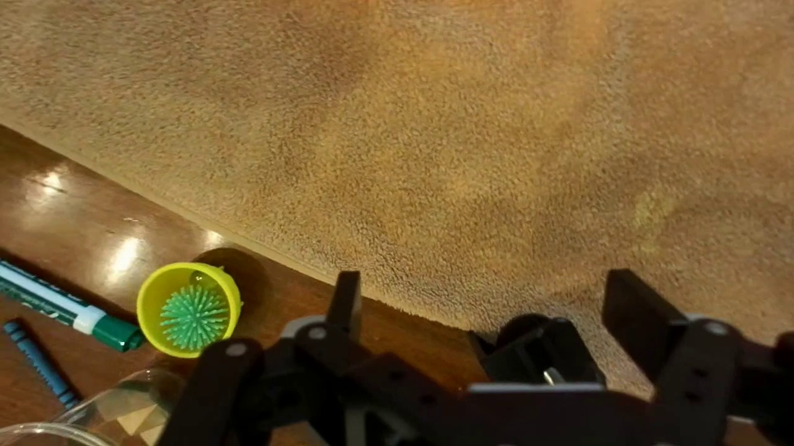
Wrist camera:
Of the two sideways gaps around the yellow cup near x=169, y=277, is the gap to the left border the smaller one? yes
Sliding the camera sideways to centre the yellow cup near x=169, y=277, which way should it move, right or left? left
